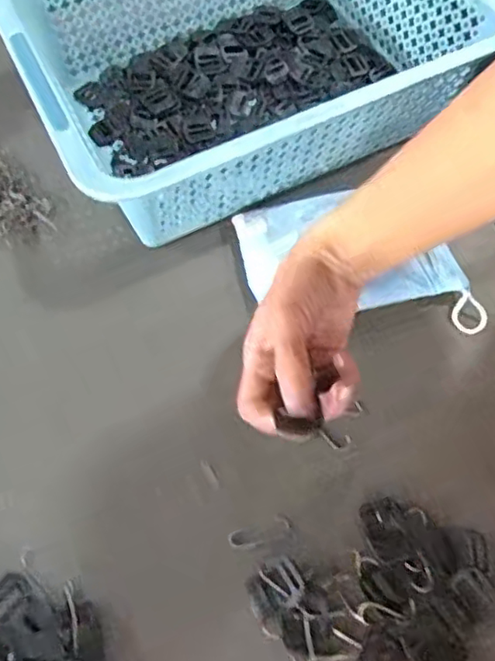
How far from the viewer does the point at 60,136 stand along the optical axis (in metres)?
0.43

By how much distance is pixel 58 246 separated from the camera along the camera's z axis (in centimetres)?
53.4

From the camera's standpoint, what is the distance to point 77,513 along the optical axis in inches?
17.25

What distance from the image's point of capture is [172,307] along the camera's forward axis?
20.12 inches

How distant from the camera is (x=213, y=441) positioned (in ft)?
1.54

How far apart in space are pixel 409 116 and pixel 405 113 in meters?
0.01

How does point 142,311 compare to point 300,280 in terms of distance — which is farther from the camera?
point 142,311

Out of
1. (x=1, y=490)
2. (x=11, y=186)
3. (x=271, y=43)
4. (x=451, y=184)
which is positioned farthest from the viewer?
(x=271, y=43)

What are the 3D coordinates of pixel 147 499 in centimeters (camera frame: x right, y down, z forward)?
(-7.1, 11.9, 44.6)

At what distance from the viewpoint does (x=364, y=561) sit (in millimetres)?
415

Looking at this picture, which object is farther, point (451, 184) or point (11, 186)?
point (11, 186)

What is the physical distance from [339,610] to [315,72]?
48.7 cm

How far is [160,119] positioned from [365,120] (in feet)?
0.67

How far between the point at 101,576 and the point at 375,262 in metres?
0.27

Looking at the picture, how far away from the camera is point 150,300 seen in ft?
1.67

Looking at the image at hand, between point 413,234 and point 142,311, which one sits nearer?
point 413,234

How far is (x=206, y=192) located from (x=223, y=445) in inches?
7.69

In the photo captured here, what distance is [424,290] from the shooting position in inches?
19.27

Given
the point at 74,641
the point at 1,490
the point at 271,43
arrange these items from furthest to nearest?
1. the point at 271,43
2. the point at 1,490
3. the point at 74,641

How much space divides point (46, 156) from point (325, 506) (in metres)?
0.40

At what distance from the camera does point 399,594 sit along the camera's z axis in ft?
1.33

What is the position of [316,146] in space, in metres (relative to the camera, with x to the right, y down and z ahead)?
(0.058, -0.155, 0.505)

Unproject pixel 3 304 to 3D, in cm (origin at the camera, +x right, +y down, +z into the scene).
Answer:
(-20.6, -2.2, 50.8)
